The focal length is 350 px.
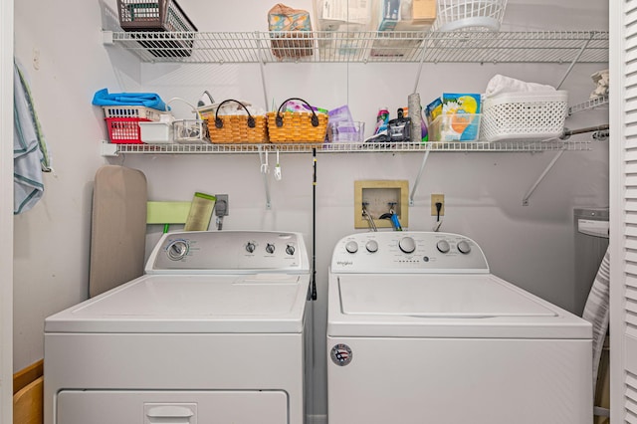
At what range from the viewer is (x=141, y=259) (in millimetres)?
1866

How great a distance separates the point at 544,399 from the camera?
0.99 metres

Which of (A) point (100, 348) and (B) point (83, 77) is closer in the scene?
(A) point (100, 348)

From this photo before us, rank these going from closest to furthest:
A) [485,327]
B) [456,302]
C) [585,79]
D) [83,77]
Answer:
[485,327] → [456,302] → [83,77] → [585,79]

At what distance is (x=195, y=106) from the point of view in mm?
1985

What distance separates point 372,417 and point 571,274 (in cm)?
159

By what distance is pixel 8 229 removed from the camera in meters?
0.83

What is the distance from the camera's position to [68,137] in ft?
4.77

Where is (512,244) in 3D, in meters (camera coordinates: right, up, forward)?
(1.08, -0.18, 1.97)

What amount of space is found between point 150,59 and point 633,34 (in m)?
2.08

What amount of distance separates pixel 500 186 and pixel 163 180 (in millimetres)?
1873

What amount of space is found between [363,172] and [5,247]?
1535mm

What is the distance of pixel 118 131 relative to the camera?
66.5 inches

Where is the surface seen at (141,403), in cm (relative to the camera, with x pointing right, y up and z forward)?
(-51, -55, 102)

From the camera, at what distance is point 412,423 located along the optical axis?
101 cm

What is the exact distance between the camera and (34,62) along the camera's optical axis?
127cm

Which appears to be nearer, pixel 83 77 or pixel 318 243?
pixel 83 77

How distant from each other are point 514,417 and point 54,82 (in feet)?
6.40

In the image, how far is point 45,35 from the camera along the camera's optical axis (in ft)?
4.34

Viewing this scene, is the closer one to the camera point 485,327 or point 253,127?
point 485,327

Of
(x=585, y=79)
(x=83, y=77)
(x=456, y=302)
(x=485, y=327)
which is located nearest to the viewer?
(x=485, y=327)

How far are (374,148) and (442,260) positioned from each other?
613mm

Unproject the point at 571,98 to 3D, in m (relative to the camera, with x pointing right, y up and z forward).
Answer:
(1.40, 0.63, 1.95)
